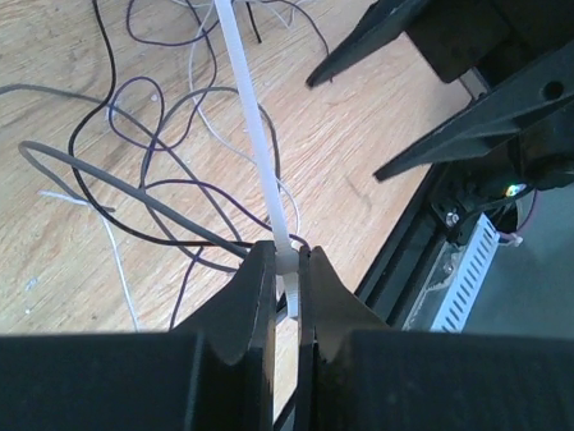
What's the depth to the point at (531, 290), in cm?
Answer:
The depth is 61.0cm.
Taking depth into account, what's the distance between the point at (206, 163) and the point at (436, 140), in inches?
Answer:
About 8.2in, straight-line.
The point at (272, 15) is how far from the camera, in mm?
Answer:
Looks like 455mm.
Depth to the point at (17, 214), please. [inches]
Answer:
Maybe 12.0in.
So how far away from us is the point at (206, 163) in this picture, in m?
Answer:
About 0.387m.
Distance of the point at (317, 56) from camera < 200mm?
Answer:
No
